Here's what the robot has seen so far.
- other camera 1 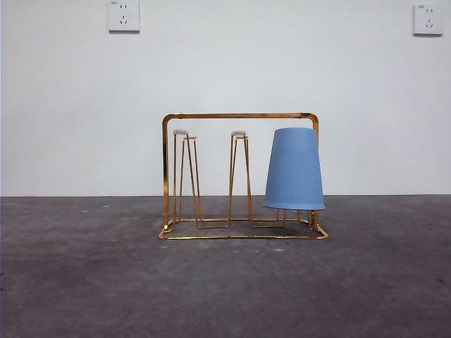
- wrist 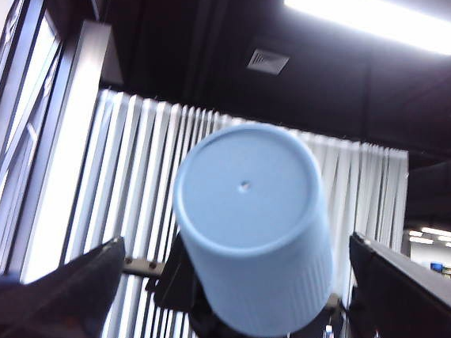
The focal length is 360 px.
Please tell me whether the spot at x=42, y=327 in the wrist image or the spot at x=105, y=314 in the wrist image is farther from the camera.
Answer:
The spot at x=105, y=314 in the wrist image, it's more distant.
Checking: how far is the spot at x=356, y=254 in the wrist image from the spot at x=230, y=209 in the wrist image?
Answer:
Approximately 0.047 meters.
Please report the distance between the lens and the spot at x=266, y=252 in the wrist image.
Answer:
It's about 0.122 meters away.
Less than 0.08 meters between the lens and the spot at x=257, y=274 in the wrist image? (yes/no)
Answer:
no
